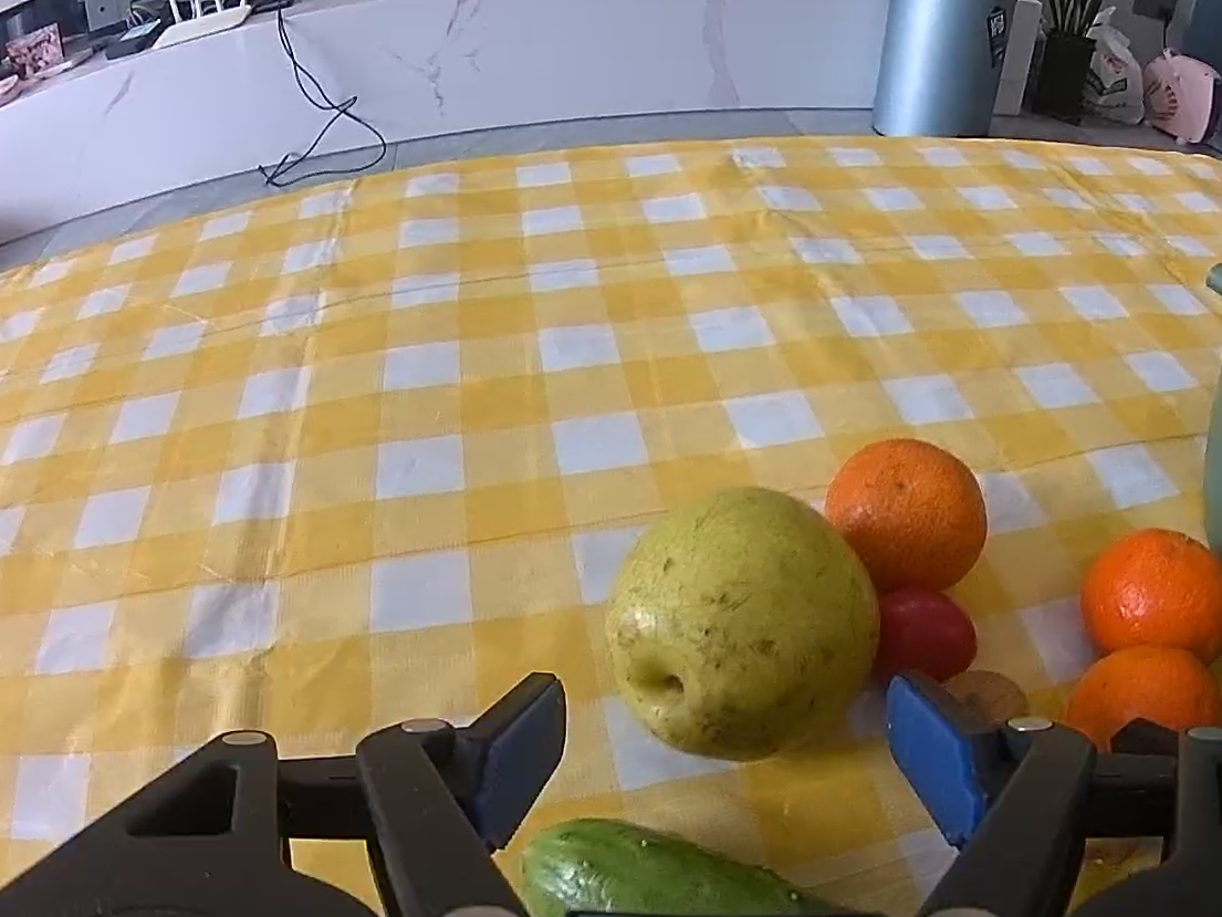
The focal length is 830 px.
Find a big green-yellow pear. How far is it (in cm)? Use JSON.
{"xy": [742, 619], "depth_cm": 16.9}
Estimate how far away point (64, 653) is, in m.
0.202
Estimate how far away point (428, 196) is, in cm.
41.0
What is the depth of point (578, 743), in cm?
20.5
